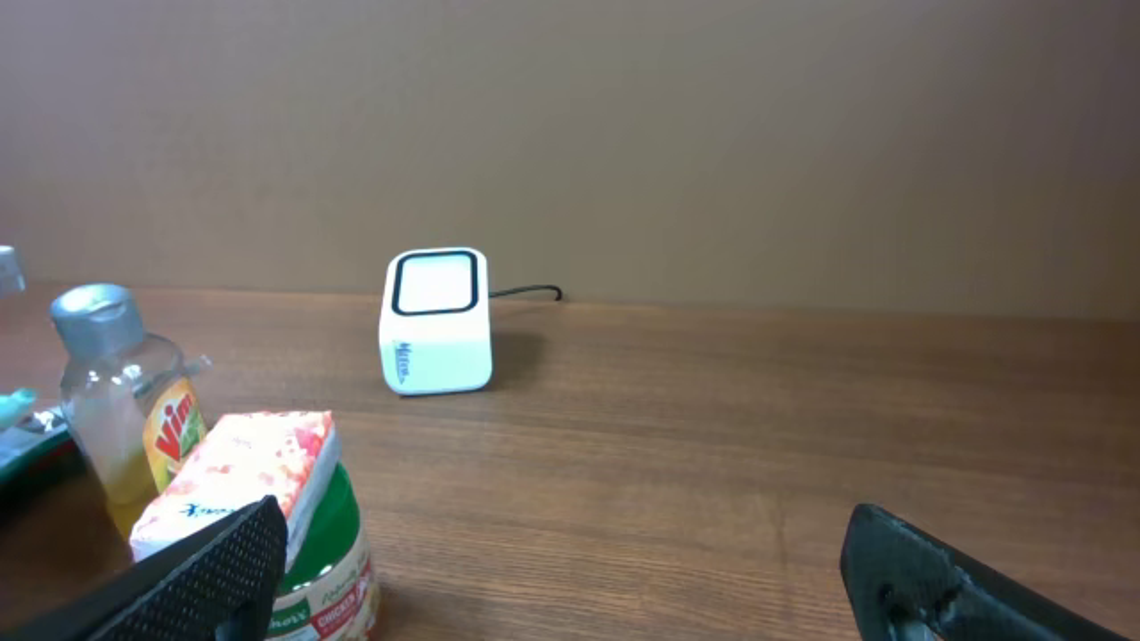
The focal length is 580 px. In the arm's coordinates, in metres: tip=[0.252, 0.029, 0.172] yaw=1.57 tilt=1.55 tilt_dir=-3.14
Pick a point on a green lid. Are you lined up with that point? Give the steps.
Green lid: at (333, 527)
Spot straight below the gripper: below the picture
Offset right in the picture: about -0.102 m
Offset up in the picture: about 0.113 m
Picture right, in the arm's axes = (cos(yaw), sin(yaw)) = (cos(1.57), sin(1.57)) = (0.001, 1.000)
Picture up, in the arm's axes = (-sin(yaw), cos(yaw)) = (-1.000, 0.001)
Move = offset right * picture right + offset up * picture up = -0.102 * (0.001, 1.000) + 0.113 * (-1.000, 0.001) = (-0.113, -0.102) m
Goal = tip + move = (0.252, 0.029) + (-0.113, -0.102) = (0.139, -0.073) m
Distance to move = sqrt((-0.113)^2 + (-0.102)^2) = 0.152 m
Lined up (within 0.02 m)? 0.152 >= 0.02, so no
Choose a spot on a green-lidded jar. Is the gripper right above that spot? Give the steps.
Green-lidded jar: at (326, 604)
Spot straight below the gripper: below the picture
Offset right in the picture: about -0.105 m
Offset up in the picture: about 0.097 m
Picture right, in the arm's axes = (cos(yaw), sin(yaw)) = (cos(1.57), sin(1.57)) = (0.001, 1.000)
Picture up, in the arm's axes = (-sin(yaw), cos(yaw)) = (-1.000, 0.001)
Move = offset right * picture right + offset up * picture up = -0.105 * (0.001, 1.000) + 0.097 * (-1.000, 0.001) = (-0.097, -0.105) m
Goal = tip + move = (0.252, 0.029) + (-0.097, -0.105) = (0.155, -0.076) m
Distance to move = sqrt((-0.097)^2 + (-0.105)^2) = 0.143 m
Lined up (within 0.02 m)? 0.143 >= 0.02, so no
